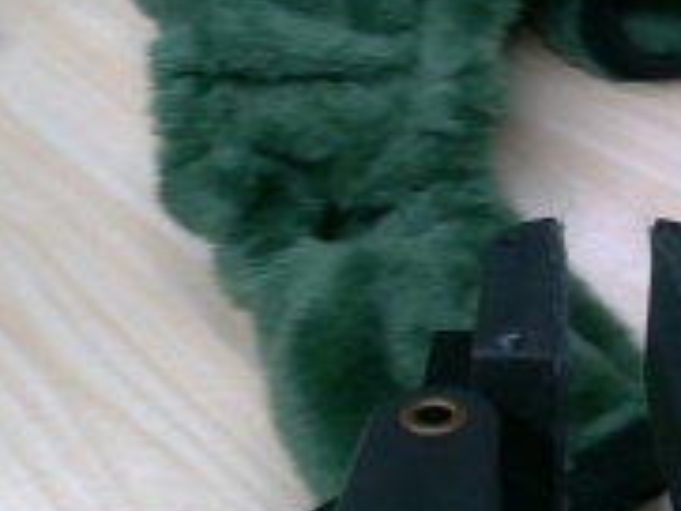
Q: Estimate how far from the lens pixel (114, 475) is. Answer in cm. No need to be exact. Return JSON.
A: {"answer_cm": 18}
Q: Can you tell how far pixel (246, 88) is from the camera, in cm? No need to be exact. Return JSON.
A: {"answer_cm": 18}
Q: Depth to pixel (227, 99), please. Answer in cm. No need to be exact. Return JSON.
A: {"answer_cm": 18}
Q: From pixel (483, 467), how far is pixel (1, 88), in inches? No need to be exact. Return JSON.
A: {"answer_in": 9}
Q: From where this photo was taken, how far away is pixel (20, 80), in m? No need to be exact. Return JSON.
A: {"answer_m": 0.26}
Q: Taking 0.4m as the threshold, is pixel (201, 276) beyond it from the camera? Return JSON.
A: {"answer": false}
